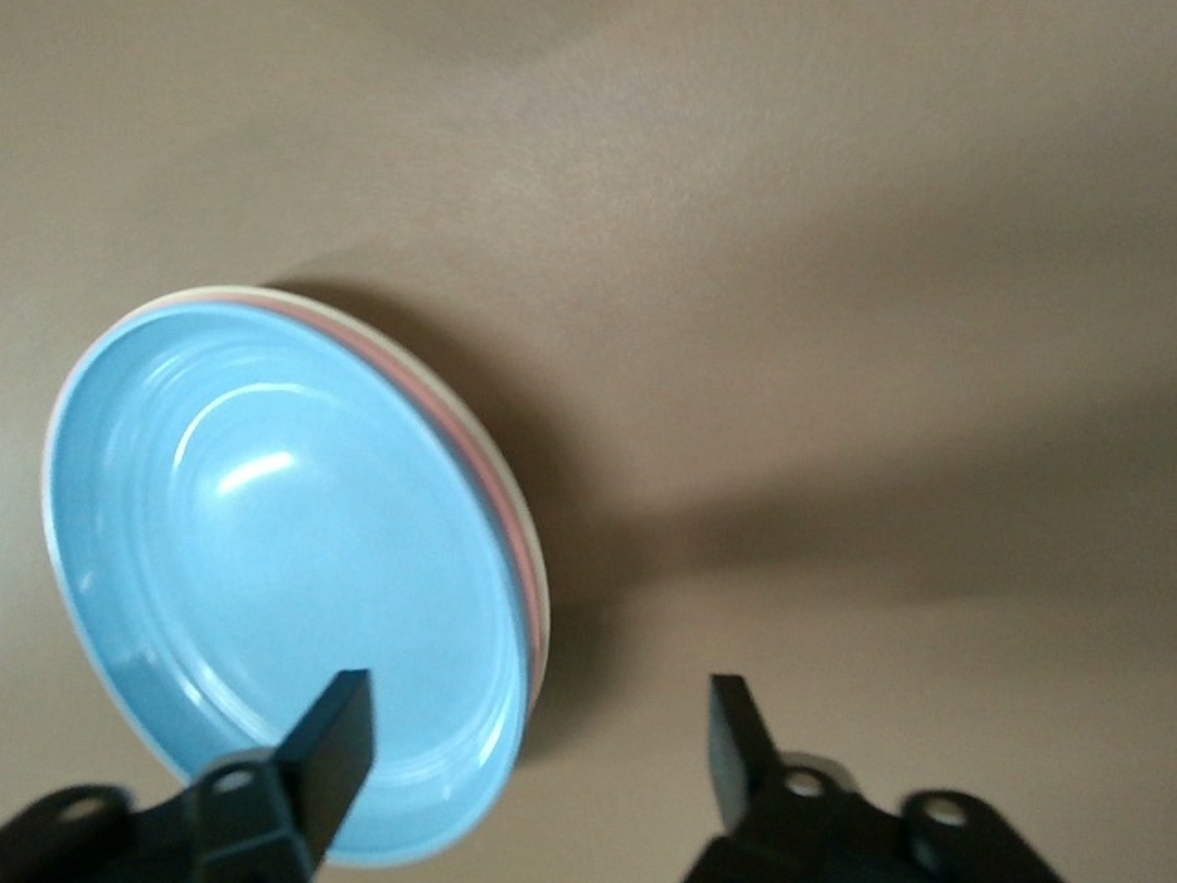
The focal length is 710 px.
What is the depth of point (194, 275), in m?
0.245
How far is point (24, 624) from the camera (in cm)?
33.8
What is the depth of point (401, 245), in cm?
22.0
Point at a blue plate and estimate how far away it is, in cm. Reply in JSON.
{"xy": [267, 525], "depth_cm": 25.2}
